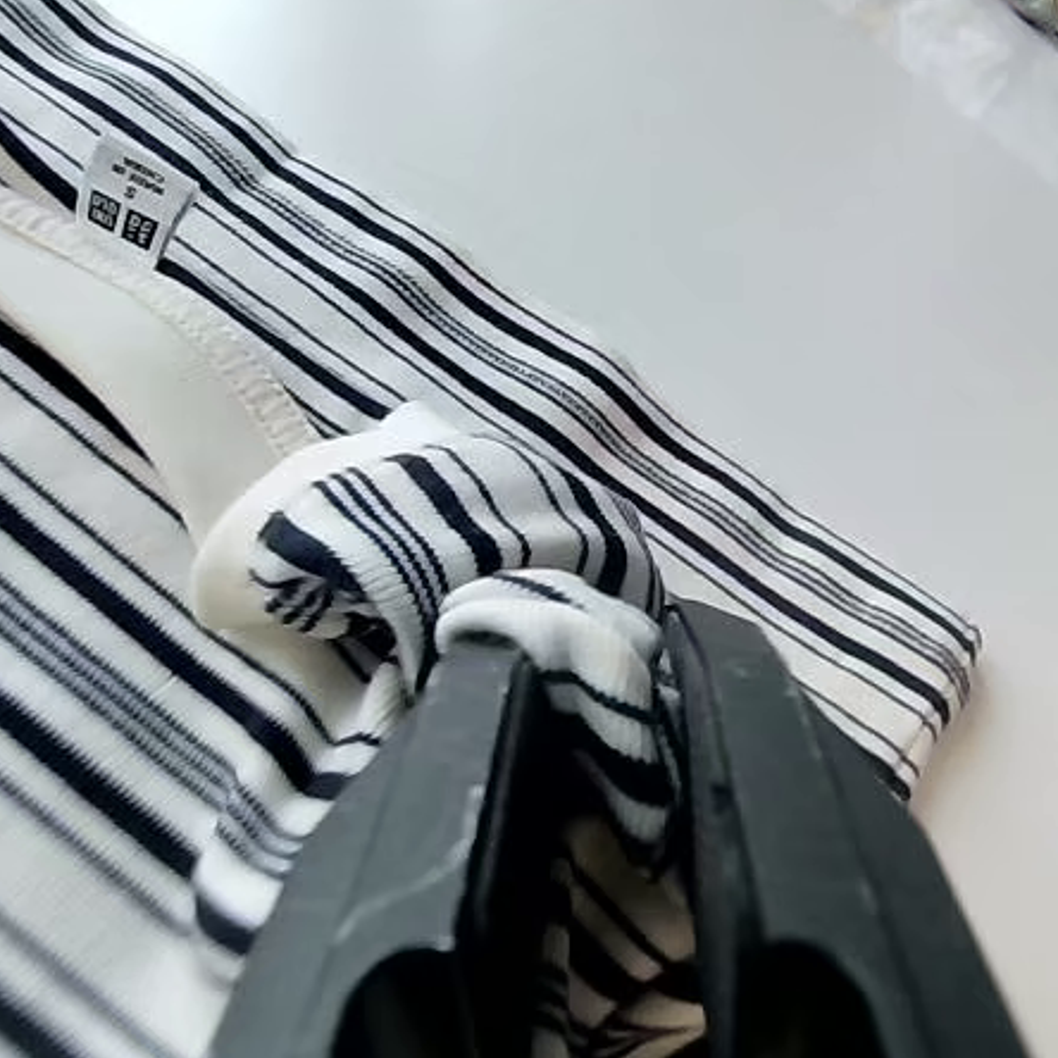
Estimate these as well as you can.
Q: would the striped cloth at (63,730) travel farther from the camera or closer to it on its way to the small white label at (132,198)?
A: Farther.
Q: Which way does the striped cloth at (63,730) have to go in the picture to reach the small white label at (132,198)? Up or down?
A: Up.
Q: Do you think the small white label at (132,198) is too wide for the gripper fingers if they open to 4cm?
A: No.
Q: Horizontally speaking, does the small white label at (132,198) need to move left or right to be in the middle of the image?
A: Right.
